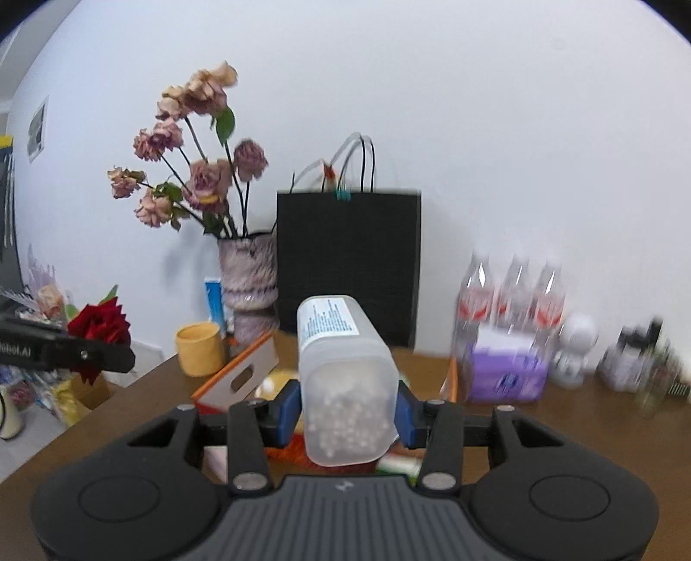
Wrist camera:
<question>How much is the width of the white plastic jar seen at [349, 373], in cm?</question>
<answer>3.9 cm</answer>
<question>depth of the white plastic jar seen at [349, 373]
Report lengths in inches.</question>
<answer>4.8 in</answer>
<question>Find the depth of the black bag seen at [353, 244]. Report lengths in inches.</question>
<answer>20.8 in</answer>
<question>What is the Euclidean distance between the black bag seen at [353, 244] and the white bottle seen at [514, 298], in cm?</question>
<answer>31.0 cm</answer>
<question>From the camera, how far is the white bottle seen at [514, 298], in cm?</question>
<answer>53.4 cm</answer>
